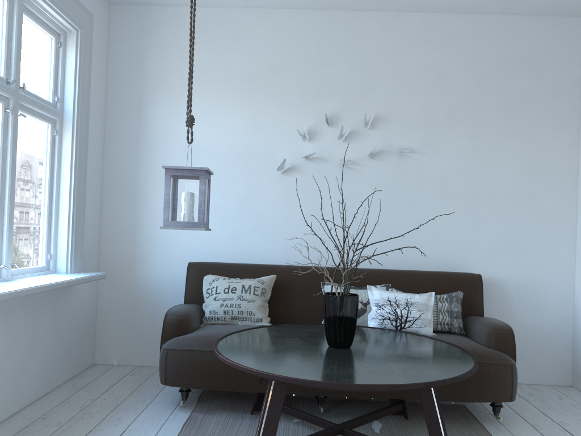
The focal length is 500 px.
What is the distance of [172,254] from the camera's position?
12.8 ft

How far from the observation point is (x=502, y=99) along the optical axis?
3.85m

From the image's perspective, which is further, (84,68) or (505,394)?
(84,68)

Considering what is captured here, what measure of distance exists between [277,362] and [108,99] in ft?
8.88

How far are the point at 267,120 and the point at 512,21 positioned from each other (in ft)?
6.63

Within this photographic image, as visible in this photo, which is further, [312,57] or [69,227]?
[312,57]

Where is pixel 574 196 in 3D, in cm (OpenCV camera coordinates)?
(216, -23, 382)

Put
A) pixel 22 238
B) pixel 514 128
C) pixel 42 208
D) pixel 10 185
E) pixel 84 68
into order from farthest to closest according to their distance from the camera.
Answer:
pixel 514 128 → pixel 84 68 → pixel 42 208 → pixel 22 238 → pixel 10 185

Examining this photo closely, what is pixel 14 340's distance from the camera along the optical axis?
9.19 feet

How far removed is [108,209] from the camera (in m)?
3.92

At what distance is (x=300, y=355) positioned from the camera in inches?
93.4

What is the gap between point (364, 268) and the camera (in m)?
3.68

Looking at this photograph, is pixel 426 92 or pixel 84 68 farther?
pixel 426 92

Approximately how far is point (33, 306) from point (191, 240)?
1.24m

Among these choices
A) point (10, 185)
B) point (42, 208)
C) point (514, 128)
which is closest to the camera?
point (10, 185)

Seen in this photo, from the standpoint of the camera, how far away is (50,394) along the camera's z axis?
3.17m

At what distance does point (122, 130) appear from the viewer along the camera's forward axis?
3.93 metres

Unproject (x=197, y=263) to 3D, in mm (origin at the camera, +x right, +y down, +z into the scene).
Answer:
(-680, 267, 3690)

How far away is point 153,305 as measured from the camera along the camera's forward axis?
390 cm

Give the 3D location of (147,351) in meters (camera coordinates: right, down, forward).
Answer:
(-1.11, 0.96, 3.90)

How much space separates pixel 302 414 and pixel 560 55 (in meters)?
3.26

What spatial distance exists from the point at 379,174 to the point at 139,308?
2.13 metres

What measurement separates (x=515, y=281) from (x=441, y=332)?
787mm
